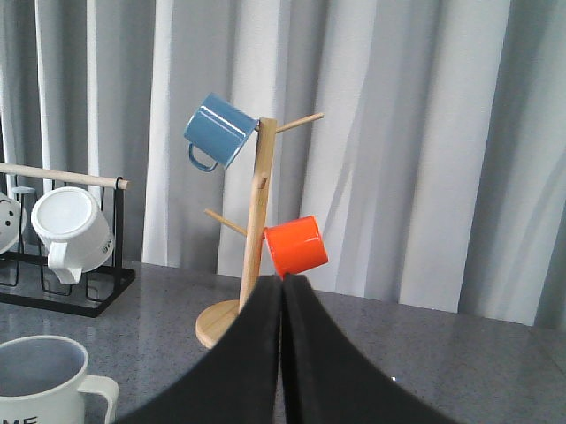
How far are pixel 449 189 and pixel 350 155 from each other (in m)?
0.156

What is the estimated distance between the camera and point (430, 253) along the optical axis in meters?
0.697

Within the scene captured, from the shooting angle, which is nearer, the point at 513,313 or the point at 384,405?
the point at 384,405

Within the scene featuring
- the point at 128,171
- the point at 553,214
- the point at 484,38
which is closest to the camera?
the point at 484,38

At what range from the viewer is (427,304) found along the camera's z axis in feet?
2.373

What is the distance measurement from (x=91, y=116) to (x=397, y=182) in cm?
50.7

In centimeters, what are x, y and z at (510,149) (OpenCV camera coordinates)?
(34.2, -7.7, 65.2)

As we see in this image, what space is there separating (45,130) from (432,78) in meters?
0.626

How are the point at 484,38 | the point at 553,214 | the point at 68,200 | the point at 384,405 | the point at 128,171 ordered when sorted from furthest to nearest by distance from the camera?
1. the point at 128,171
2. the point at 553,214
3. the point at 484,38
4. the point at 68,200
5. the point at 384,405

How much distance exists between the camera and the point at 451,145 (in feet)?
2.114

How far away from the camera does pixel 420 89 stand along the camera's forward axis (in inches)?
26.17

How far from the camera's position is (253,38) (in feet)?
2.173

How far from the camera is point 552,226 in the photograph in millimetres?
656

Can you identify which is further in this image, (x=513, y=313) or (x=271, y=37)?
(x=513, y=313)

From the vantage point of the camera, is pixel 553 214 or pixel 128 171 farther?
pixel 128 171

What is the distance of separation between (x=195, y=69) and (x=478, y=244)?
0.534m

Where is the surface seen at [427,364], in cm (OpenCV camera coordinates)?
(19.2, 21.2, 57.1)

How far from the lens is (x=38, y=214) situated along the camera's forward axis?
0.536 metres

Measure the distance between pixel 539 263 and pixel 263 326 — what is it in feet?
2.360

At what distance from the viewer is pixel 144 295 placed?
660mm

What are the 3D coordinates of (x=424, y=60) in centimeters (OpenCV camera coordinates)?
(21.6, -21.1, 65.4)

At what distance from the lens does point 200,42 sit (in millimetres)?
692

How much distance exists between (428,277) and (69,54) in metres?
0.692
